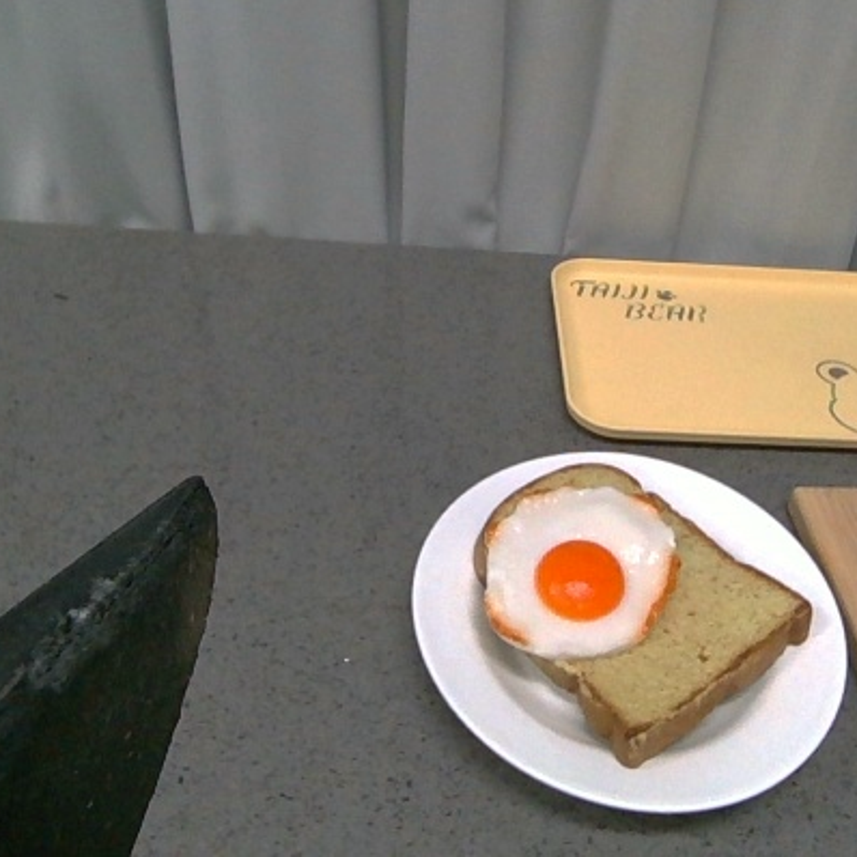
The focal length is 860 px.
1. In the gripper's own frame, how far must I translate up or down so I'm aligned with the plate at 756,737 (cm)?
You'd move 24.9 centimeters down.
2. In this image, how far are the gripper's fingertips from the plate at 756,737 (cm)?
I estimate 30.9 centimeters.
